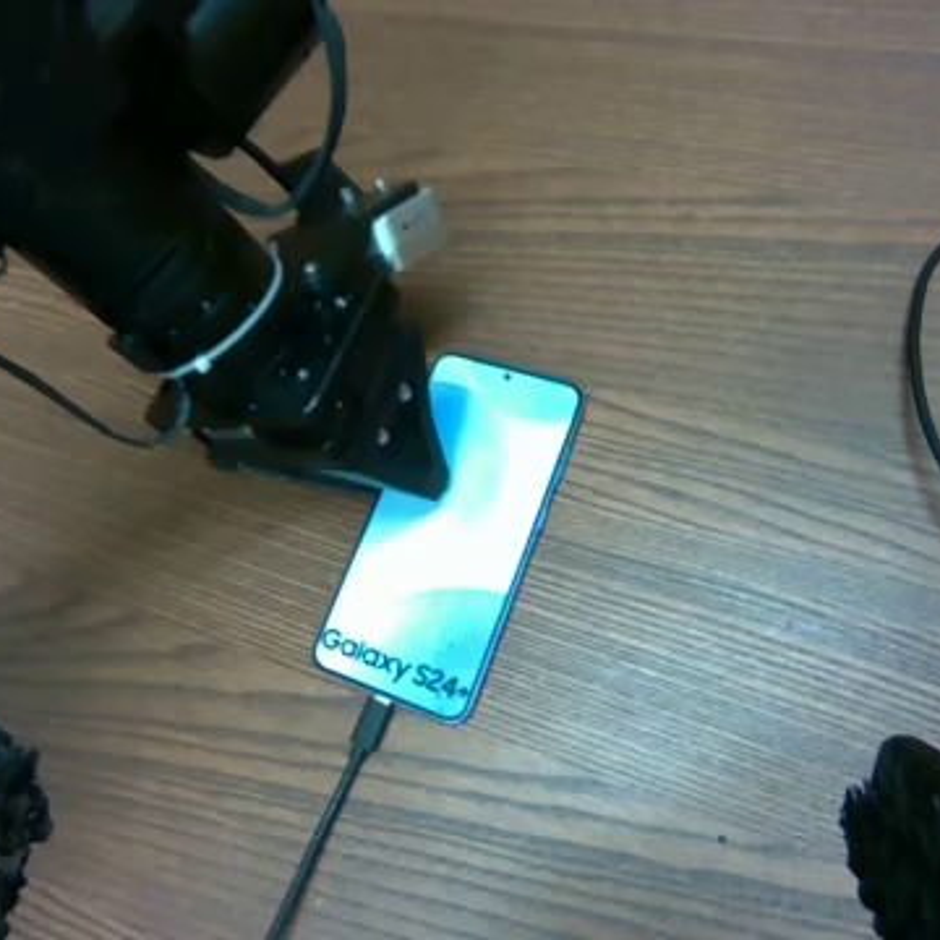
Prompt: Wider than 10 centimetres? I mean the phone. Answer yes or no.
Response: no

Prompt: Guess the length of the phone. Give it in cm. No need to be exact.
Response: 16 centimetres

